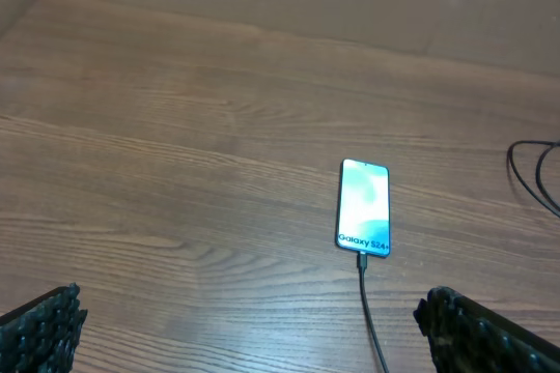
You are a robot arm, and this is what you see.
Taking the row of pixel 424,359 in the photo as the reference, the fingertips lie above it.
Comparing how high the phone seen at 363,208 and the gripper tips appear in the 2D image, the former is higher.
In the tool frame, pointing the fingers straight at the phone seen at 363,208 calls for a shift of 180 mm right and 176 mm down.
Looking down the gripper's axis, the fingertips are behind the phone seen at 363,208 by 363 mm.
